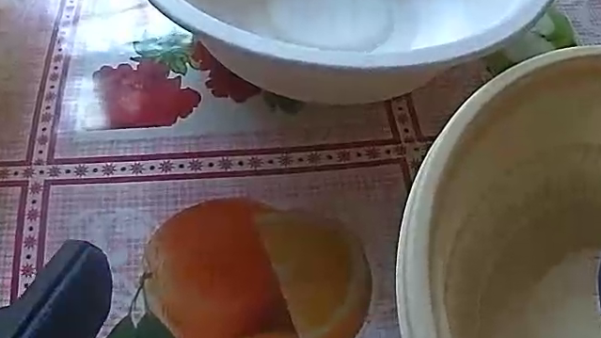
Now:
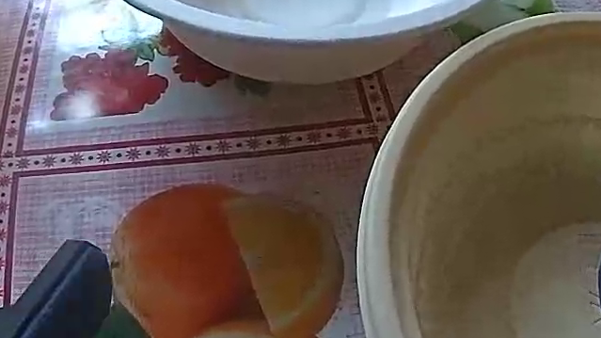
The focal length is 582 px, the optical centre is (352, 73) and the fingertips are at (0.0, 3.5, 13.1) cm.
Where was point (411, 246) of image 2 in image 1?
[443, 269]
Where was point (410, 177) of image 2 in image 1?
[444, 204]
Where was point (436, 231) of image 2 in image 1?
[467, 258]
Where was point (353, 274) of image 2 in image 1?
[384, 292]
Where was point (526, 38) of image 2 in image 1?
[553, 69]
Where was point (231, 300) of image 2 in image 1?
[262, 313]
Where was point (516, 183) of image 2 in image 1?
[541, 211]
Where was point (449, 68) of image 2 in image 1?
[482, 98]
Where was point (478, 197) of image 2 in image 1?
[507, 229]
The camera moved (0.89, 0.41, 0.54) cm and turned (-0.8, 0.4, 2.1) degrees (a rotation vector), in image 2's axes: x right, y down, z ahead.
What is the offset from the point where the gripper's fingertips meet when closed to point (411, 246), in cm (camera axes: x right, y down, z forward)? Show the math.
Same point in image 1: (443, 269)
Lens distortion: too large to triangulate
Depth ≈ 12.0 cm
Right of the camera ≈ 1.3 cm
Down from the camera ≈ 3.7 cm
Offset = (right, down, depth) − fingertips = (1.3, 3.7, 12.0) − (0.0, 3.5, 13.1) = (1.3, 0.2, -1.1) cm
Between the fingers? yes
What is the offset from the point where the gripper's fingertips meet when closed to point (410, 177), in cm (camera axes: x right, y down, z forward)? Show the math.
Same point in image 1: (444, 204)
Lens distortion: too large to triangulate
Depth ≈ 12.4 cm
Right of the camera = (x − centre x) × depth ÷ focal length = (410 − 352) × 12.4 ÷ 582 = 1.2 cm
Down from the camera = (y − centre y) × depth ÷ focal length = (177 − 73) × 12.4 ÷ 582 = 2.2 cm
Offset = (right, down, depth) − fingertips = (1.2, 2.2, 12.4) − (0.0, 3.5, 13.1) = (1.2, -1.3, -0.7) cm
Between the fingers? maybe
